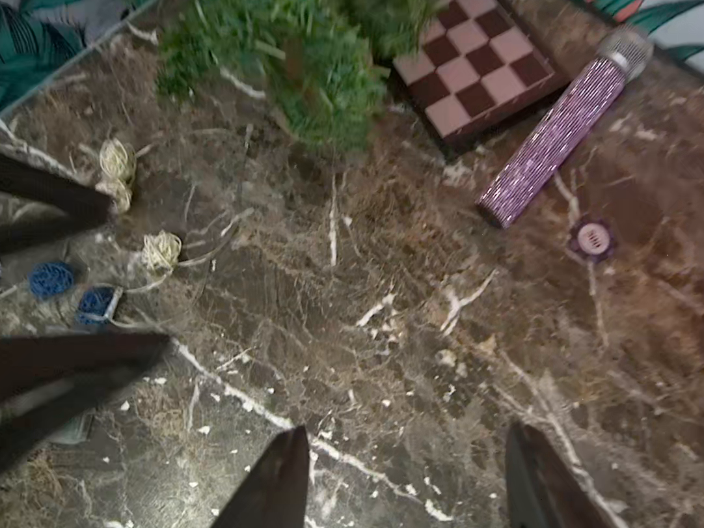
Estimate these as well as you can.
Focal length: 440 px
Please find the distance between the purple chip seen at (591, 241) and the gripper's fingertips.
[A] 500 mm
[B] 343 mm

[B] 343 mm

